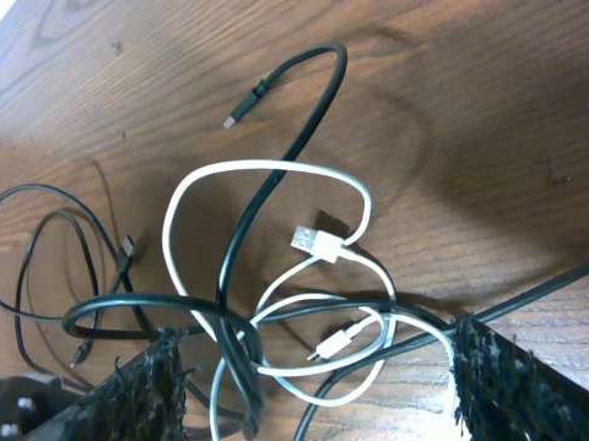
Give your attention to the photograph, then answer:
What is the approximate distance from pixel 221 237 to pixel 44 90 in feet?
1.143

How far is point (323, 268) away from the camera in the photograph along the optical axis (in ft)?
0.718

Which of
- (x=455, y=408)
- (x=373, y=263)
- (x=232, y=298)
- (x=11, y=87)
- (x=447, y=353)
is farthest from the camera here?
(x=11, y=87)

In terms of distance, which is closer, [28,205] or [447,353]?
[447,353]

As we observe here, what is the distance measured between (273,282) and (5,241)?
0.423 m

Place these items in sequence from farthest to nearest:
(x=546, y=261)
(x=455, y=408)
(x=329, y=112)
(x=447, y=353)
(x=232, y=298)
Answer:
(x=232, y=298) > (x=329, y=112) > (x=447, y=353) > (x=546, y=261) > (x=455, y=408)

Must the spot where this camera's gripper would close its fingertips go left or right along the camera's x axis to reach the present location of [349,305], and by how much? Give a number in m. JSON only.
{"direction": "right", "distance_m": 0.025}

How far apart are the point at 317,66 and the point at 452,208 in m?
0.116

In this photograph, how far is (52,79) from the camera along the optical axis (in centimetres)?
45.4

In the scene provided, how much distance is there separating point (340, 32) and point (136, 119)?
199 mm

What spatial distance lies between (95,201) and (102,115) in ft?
0.268

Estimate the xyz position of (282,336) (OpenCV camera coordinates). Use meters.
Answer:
(-0.006, 0.067, 0.231)

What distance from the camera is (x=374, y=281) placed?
200 millimetres

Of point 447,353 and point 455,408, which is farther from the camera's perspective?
point 447,353

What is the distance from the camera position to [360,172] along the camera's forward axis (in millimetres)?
210

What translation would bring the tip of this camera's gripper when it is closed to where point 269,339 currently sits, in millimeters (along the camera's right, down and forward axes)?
(-17, 37, 142)

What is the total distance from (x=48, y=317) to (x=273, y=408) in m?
0.288

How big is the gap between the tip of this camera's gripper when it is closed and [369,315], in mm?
112

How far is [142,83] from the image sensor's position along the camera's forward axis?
1.121 ft

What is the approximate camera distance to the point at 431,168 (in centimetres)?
18.8

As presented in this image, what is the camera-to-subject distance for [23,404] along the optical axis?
0.533 ft

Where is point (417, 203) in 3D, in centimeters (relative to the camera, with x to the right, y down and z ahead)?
(6.0, -0.8, 19.0)

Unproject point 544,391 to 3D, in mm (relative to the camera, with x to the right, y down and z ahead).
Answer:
(40, 27, 62)

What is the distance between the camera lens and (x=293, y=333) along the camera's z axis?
22.7 cm

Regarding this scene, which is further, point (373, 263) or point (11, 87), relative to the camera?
point (11, 87)

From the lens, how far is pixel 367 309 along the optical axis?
0.648ft

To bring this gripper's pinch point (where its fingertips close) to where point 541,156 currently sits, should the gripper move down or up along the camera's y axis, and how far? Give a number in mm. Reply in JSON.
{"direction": "up", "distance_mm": 61}
